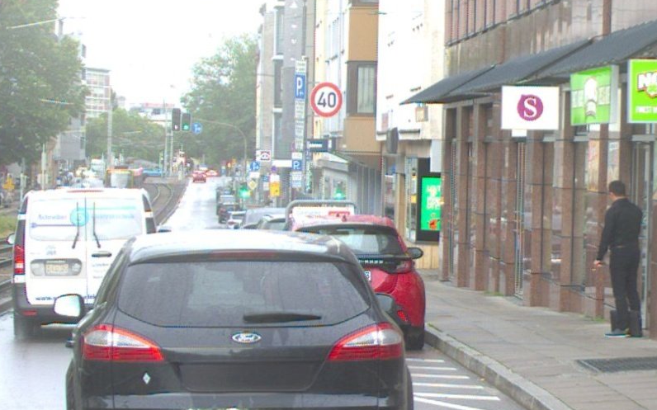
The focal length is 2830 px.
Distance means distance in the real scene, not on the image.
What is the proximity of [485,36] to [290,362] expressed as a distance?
4281 cm

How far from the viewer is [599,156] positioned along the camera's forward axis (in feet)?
127

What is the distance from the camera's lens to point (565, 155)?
42.2 metres

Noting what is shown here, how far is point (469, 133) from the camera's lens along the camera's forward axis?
6244 centimetres

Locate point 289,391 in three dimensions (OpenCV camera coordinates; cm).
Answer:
(-19, 89, 1363)

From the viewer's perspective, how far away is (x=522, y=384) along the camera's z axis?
24619 mm

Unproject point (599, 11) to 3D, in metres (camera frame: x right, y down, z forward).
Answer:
(3.65, -2.58, 38.06)

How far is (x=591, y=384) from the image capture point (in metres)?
22.6

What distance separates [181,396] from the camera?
13.7 meters

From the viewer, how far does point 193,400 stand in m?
13.6

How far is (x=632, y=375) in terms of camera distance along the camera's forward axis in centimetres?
2307

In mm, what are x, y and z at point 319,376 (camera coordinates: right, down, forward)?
(-47, 823, 13664)

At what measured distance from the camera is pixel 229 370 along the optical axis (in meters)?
13.7

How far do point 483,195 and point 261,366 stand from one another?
41.2m
